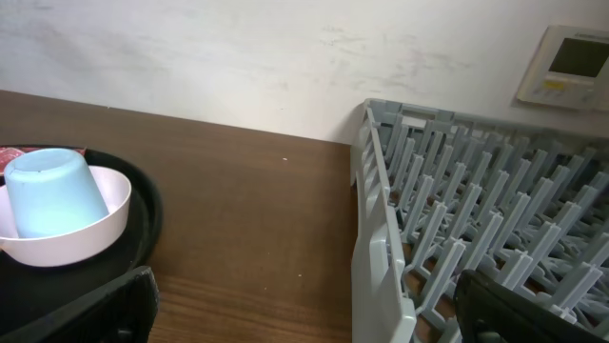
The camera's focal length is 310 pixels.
Which is the more distant of the spot at (518, 236) and the spot at (90, 50)?
=> spot at (90, 50)
how far is it the spot at (90, 50) to the spot at (29, 194)
Answer in inches. Number only.
=> 17.8
distance from camera to the spot at (603, 228)? Answer in inches. Number only.
=> 16.5
At what distance from the camera does the spot at (285, 54) appear? Answer in inches. Number only.
=> 21.7
Camera distance of the spot at (250, 101)? Answer in inches. Number only.
=> 23.5
